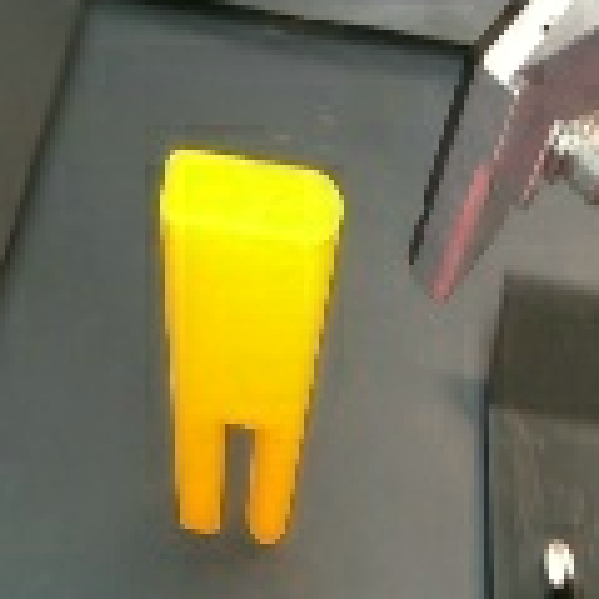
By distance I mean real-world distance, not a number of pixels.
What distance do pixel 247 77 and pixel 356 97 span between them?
0.055m

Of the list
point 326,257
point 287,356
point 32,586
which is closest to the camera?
point 326,257

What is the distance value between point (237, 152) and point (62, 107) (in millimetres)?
88

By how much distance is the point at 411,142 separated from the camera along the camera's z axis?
15.04 inches

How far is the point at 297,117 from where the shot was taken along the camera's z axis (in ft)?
1.252

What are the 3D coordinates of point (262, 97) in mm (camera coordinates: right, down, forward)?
(-19, -75, 384)

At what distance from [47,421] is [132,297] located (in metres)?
0.054

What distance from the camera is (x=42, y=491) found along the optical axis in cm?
29.5

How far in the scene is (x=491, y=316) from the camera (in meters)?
0.347

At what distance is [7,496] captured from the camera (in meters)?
0.293

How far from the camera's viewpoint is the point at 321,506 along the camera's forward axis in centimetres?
30.6

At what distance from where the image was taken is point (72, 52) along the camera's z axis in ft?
1.263

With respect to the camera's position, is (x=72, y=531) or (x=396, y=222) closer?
(x=72, y=531)

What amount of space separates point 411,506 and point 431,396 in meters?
0.037

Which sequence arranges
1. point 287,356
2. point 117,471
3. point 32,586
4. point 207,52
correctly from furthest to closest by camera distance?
point 207,52 → point 117,471 → point 32,586 → point 287,356

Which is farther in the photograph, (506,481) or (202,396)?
(506,481)

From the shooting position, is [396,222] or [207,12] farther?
[207,12]

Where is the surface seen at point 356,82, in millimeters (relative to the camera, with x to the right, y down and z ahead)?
(29, -82, 394)

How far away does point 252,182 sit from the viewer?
173mm

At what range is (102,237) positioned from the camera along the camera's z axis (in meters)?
0.343

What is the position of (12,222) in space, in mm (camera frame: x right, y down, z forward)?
(-126, -25, 332)

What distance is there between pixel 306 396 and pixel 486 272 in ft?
0.521

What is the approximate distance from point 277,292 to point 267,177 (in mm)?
21
